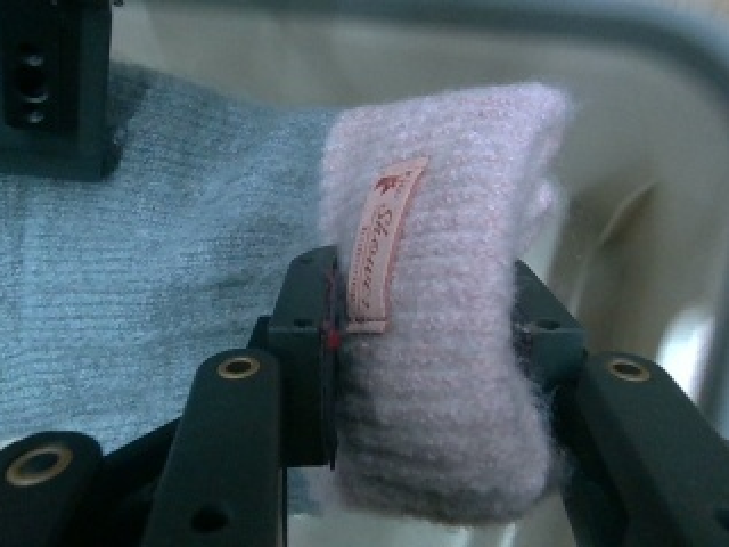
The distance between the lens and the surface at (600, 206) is 17.0 cm.
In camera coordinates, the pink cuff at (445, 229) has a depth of 8.5 cm.
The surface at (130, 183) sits 14.3 cm from the camera.
